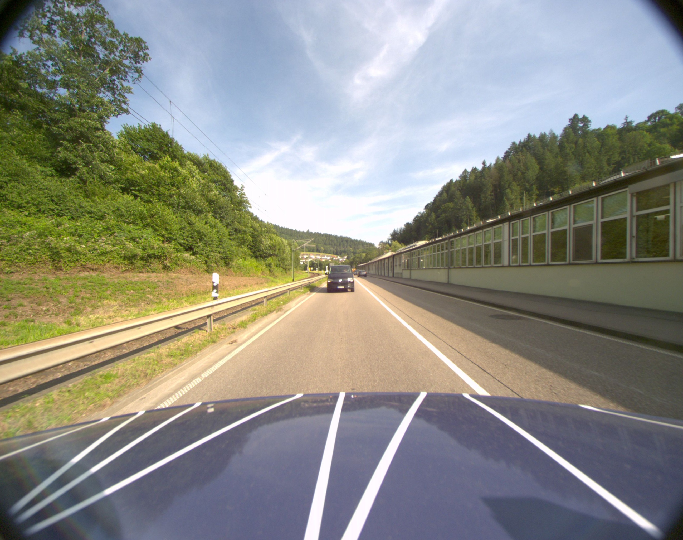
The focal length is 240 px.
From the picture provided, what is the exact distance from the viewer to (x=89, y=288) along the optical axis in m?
11.7

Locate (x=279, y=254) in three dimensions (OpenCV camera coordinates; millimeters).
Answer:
(-16157, -4700, 61288)

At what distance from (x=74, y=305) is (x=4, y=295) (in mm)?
1791

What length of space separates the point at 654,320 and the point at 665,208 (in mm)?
3071

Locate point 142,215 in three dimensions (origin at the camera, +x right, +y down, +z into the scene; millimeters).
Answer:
(-16251, -4639, 19466)

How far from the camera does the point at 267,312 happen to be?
8.77 meters

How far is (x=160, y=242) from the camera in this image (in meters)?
19.8

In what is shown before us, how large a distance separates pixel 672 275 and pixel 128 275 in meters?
24.8

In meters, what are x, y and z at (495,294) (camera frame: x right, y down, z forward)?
(8.33, 1.17, 13.11)

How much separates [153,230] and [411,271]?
28.2 m

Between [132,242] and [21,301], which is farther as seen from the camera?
[132,242]

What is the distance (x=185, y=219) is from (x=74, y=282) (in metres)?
14.7

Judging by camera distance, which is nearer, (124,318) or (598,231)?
(598,231)

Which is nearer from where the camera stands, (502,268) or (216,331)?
(216,331)

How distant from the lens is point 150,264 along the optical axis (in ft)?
59.1

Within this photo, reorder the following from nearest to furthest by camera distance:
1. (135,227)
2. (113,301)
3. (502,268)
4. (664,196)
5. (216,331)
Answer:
1. (216,331)
2. (664,196)
3. (113,301)
4. (502,268)
5. (135,227)

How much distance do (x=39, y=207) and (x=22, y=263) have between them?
432 inches

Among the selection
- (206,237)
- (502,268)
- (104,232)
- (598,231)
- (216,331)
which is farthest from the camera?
(206,237)

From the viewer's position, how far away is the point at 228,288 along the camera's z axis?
22790 millimetres

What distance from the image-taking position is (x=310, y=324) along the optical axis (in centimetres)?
749

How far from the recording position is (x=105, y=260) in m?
14.4

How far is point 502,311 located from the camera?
8492 millimetres

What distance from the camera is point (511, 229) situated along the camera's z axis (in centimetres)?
1282
